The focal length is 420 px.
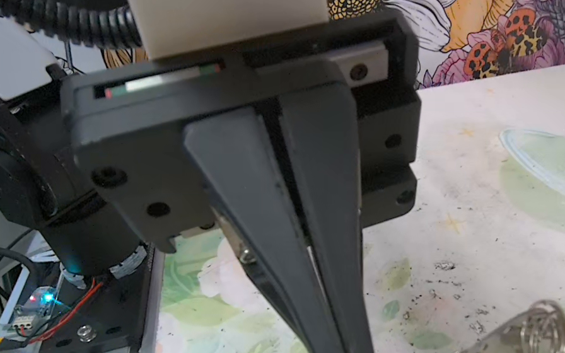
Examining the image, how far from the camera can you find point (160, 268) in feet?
1.40

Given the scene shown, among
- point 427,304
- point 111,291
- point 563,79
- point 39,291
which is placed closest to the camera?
point 427,304

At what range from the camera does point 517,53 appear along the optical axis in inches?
27.88

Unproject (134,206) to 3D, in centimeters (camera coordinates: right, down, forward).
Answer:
(-4.1, 1.0, 14.0)

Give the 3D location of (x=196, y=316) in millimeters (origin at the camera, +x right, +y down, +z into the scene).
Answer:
(-68, 110, 364)

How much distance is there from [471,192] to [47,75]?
365mm

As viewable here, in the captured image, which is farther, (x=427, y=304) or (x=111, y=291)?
(x=111, y=291)

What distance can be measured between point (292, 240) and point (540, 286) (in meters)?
0.29

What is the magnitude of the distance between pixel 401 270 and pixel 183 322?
185 mm

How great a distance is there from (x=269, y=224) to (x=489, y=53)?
721mm

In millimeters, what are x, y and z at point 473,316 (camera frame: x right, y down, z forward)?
(147, 101, 296)

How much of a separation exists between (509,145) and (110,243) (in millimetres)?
433

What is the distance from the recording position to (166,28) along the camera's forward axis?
131 millimetres

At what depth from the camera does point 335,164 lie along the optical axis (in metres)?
0.12

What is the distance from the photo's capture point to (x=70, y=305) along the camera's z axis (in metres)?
0.39

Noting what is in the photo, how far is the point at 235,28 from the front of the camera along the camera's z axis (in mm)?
135

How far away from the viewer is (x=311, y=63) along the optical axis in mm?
129

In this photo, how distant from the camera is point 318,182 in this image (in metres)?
0.11

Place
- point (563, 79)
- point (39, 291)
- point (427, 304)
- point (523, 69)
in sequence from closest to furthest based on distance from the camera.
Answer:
point (427, 304) < point (39, 291) < point (563, 79) < point (523, 69)

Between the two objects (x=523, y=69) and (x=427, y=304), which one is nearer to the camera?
(x=427, y=304)

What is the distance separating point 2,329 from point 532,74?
0.73 metres

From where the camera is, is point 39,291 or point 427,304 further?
point 39,291

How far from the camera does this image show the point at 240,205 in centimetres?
11.2
